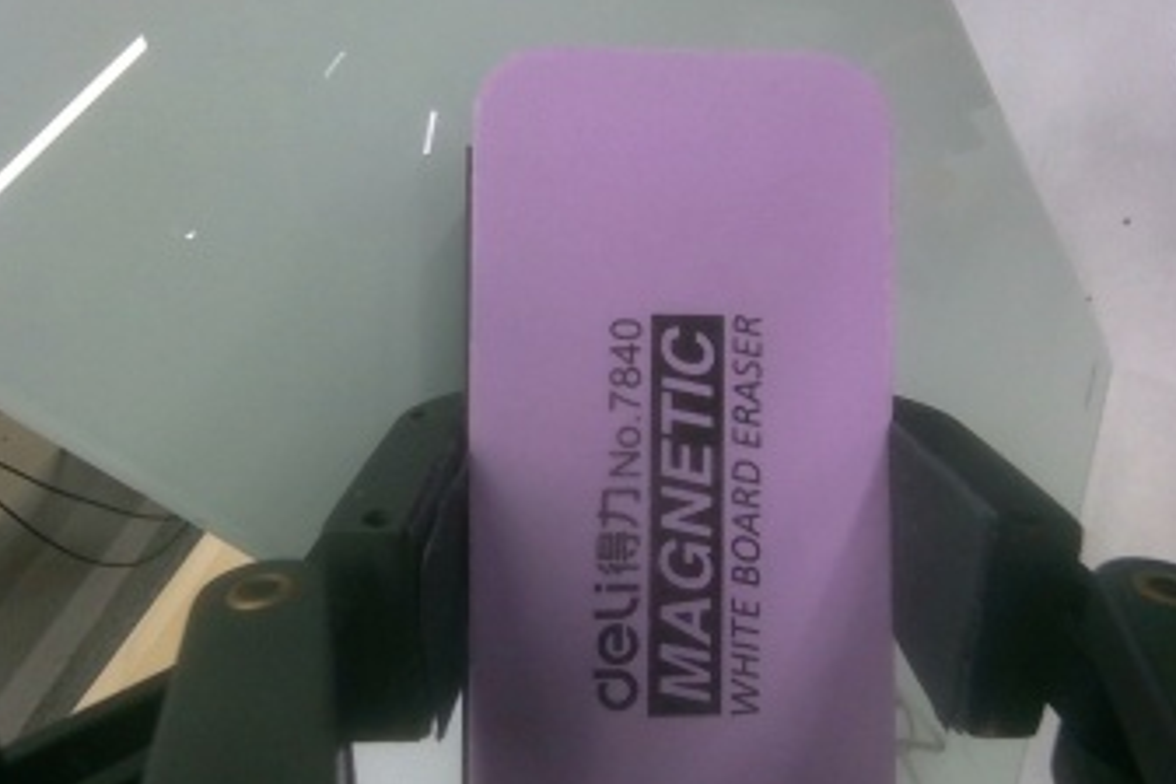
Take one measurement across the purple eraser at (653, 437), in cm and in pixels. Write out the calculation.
Physical size ≈ 4.7 cm
Opposite edges: (470, 437), (883, 437)
Size in the image = 883 - 470 = 413 px
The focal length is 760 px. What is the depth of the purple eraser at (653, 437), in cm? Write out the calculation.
Depth = focal length × physical size / size in the image = 760 × 4.7 / 413 = 8.6 cm
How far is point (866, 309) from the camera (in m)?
0.09
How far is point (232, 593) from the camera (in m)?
0.07
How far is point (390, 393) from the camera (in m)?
0.11
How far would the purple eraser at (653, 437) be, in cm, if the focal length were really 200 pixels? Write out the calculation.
Depth = focal length × physical size / size in the image = 200 × 4.7 / 413 = 2.3 cm
